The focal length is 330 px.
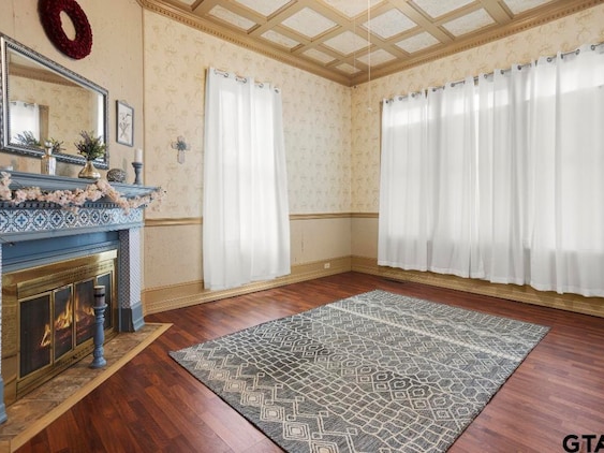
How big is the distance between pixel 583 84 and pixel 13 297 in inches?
204

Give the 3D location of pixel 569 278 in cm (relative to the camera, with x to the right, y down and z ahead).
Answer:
(289, 56, 345)

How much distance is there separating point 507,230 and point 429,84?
7.72 feet

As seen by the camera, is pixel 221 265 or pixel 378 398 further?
pixel 221 265

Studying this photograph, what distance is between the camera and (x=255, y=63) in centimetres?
453

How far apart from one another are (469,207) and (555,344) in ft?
6.47

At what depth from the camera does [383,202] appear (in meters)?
5.21

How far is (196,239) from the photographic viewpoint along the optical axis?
4047mm

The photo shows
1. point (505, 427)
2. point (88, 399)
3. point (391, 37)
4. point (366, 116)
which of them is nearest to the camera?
point (505, 427)

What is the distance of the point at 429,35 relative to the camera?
4191mm

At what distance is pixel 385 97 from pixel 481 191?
2.22m

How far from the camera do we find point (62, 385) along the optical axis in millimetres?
2203

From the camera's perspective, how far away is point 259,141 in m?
4.44

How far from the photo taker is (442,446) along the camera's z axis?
157 centimetres

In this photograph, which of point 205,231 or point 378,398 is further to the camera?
point 205,231

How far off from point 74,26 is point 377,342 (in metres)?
3.51

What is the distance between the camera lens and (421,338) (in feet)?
9.44

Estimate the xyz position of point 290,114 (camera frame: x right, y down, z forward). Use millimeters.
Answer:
(-172, -1695, 5001)

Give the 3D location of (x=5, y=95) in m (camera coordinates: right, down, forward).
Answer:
(-1.80, -0.80, 2.10)

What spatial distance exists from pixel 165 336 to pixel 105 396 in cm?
96

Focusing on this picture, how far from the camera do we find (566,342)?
8.95 ft

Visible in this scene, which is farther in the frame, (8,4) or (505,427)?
(8,4)

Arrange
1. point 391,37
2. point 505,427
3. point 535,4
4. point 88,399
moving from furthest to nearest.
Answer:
point 391,37
point 535,4
point 88,399
point 505,427
